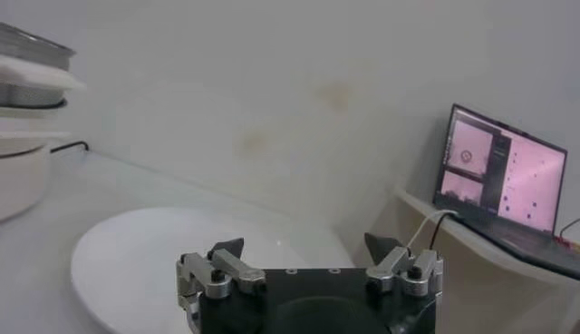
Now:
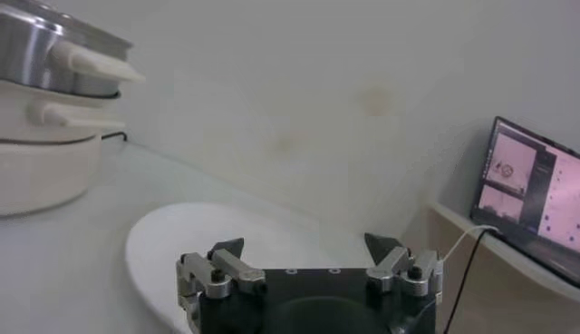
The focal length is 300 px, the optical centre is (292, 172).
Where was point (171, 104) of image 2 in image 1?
[132, 111]
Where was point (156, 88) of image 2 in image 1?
[115, 95]
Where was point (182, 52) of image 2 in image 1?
[140, 57]
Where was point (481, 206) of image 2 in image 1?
[443, 191]
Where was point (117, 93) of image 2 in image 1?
[62, 102]
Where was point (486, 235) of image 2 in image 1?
[445, 219]
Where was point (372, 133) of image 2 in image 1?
[336, 128]
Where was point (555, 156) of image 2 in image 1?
[510, 139]
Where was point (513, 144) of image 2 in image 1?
[470, 130]
